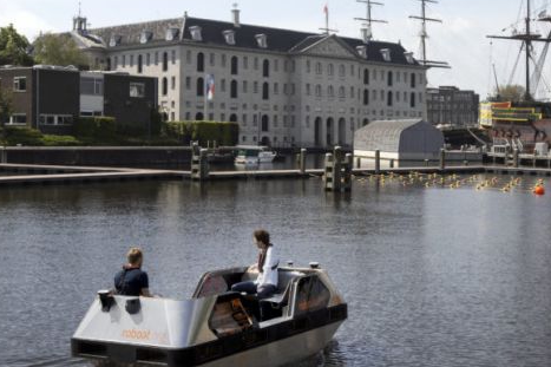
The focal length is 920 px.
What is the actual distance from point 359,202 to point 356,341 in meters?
35.3

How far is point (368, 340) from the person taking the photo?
61.7 ft

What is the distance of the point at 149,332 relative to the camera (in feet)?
47.3

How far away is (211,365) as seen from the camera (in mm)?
14538

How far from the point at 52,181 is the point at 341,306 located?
48801 millimetres

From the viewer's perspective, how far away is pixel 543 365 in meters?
16.9

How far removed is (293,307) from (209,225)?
77.3 ft

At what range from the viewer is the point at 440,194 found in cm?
6157

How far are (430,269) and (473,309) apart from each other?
6.12 m

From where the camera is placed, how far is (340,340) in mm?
18717

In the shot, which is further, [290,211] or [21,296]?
[290,211]

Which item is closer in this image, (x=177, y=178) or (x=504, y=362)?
(x=504, y=362)

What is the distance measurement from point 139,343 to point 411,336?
6.75 metres

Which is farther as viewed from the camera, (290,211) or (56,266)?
(290,211)

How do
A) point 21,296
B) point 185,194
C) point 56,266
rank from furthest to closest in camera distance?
point 185,194
point 56,266
point 21,296

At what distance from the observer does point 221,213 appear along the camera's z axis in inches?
1812

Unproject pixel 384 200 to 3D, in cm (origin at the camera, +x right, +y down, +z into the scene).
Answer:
(665, 102, 5595)

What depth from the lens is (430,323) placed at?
2014 cm

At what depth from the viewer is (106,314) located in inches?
585

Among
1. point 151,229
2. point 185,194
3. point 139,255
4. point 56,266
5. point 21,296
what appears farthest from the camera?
point 185,194

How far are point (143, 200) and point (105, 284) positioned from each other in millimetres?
28497

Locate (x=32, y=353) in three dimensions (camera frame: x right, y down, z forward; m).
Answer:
(-4.45, 3.12, 17.31)

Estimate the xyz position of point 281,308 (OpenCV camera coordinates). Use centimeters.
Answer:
(11, 230, 1694)
